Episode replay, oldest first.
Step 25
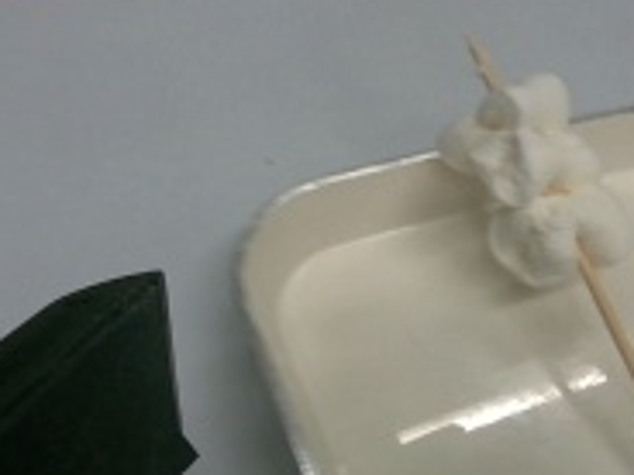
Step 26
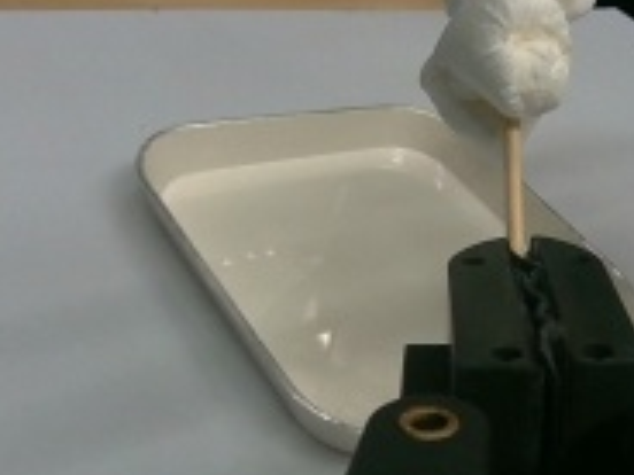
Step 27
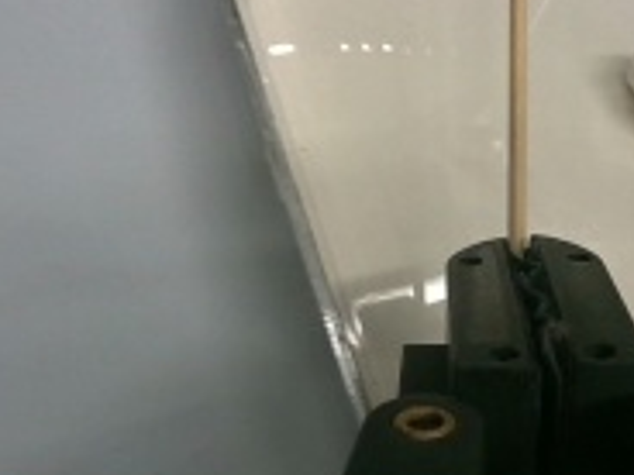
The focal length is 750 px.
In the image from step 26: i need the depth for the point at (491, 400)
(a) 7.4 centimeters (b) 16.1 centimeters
a
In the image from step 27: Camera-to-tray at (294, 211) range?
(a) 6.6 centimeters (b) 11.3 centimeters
b
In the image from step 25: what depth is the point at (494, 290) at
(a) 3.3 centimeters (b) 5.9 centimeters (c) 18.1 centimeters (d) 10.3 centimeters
c
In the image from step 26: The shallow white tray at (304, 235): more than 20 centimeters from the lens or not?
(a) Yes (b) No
a
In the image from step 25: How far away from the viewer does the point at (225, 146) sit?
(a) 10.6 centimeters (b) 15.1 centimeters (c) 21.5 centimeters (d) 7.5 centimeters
c
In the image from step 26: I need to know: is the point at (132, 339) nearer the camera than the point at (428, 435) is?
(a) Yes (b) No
b
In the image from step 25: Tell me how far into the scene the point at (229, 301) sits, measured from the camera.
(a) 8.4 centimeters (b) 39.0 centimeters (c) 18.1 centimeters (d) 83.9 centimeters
c
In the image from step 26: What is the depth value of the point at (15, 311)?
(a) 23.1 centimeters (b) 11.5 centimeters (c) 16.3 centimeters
a
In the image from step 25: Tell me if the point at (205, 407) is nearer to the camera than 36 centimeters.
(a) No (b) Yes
b
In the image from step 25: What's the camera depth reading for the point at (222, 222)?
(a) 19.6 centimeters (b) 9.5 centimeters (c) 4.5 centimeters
a
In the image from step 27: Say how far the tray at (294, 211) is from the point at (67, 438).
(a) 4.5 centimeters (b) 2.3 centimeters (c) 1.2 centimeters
a
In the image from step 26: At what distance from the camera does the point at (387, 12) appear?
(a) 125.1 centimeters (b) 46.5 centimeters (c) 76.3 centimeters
b
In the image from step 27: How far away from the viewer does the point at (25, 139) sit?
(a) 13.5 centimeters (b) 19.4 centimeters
a
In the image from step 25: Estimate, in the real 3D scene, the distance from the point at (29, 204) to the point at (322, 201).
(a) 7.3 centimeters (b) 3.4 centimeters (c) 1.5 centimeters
a
